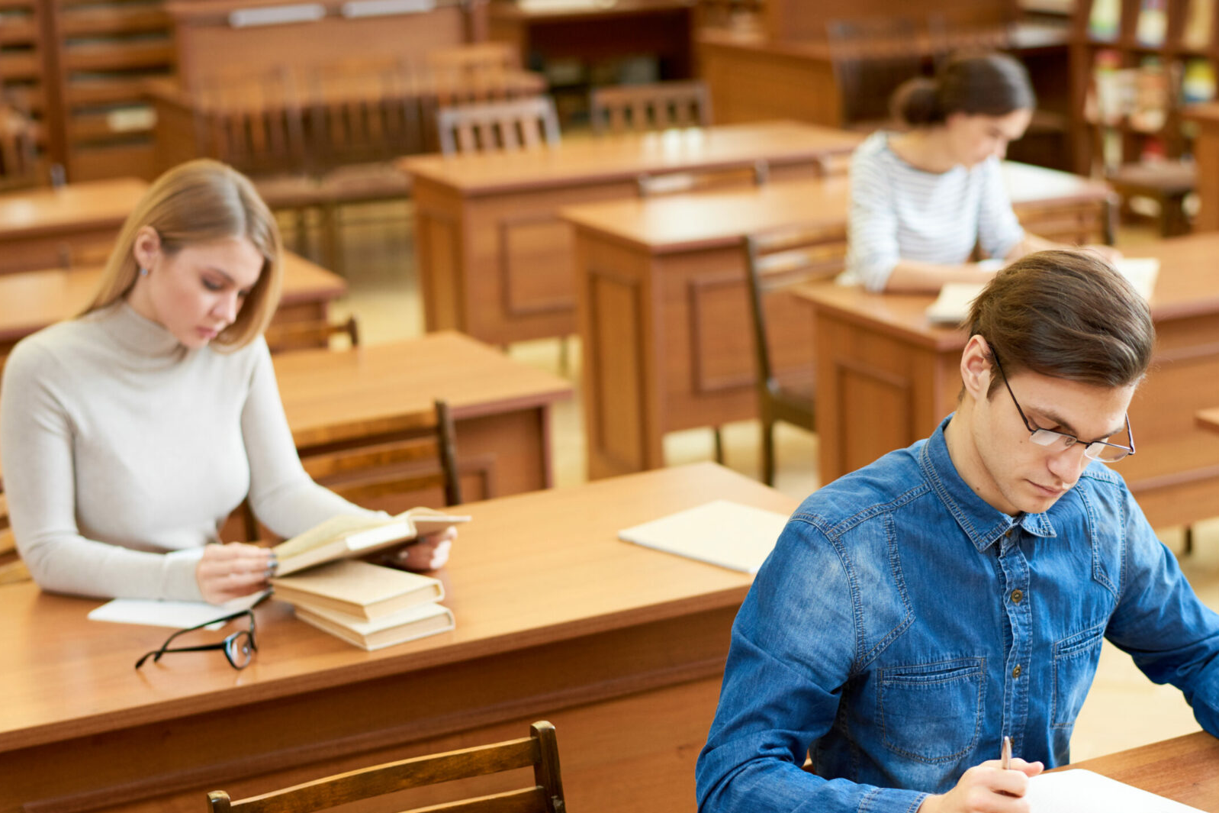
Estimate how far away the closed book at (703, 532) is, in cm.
253.9
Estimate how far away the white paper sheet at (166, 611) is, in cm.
228.9
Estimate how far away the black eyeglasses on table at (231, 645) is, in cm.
213.7
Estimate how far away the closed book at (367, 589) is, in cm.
222.7
